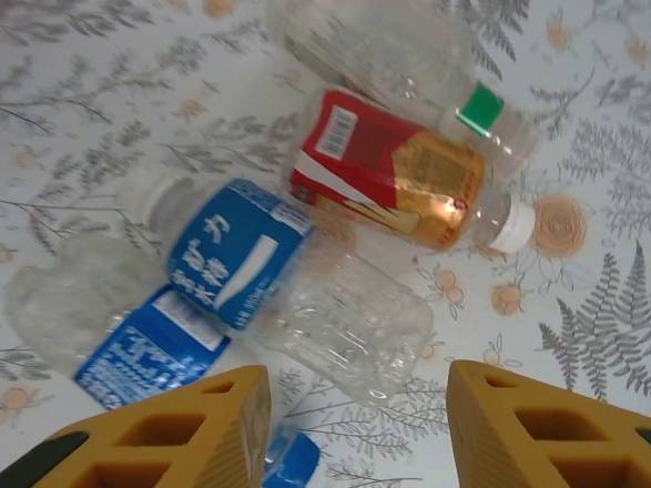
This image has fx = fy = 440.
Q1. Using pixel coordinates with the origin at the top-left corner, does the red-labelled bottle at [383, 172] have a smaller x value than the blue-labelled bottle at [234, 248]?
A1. no

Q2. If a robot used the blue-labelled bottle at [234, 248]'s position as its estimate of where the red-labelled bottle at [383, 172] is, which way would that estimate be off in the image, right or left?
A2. left

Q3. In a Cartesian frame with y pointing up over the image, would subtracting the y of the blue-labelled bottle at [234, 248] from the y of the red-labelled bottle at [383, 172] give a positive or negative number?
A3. positive

